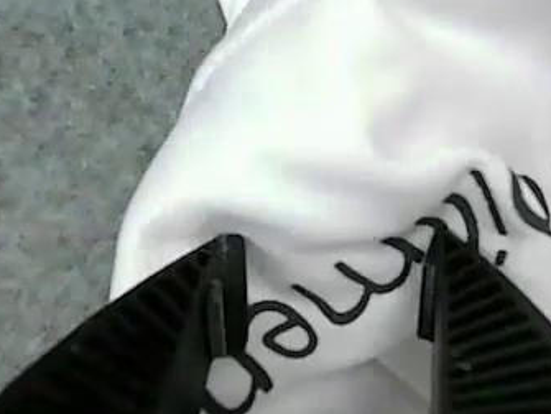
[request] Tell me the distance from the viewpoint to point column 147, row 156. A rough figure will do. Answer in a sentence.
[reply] The estimated depth of point column 147, row 156 from the camera is 13 cm.
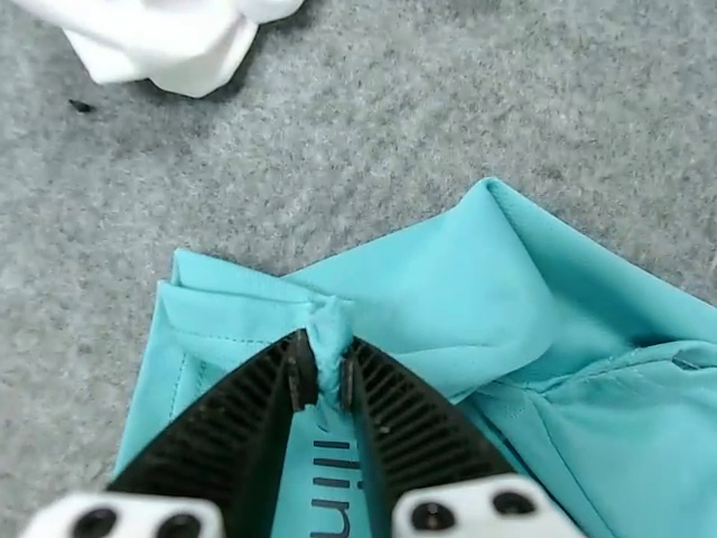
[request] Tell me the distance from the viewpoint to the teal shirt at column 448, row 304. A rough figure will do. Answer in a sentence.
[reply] The estimated depth of the teal shirt at column 448, row 304 from the camera is 16 cm.
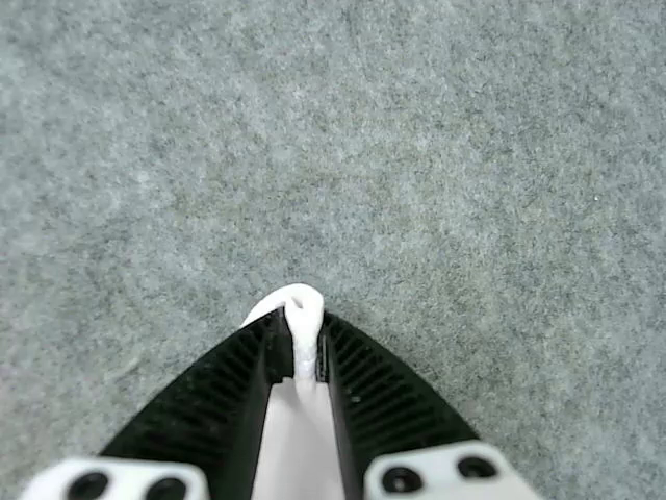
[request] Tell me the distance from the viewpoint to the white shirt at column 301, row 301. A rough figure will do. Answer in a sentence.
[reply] The estimated depth of the white shirt at column 301, row 301 from the camera is 14 cm.
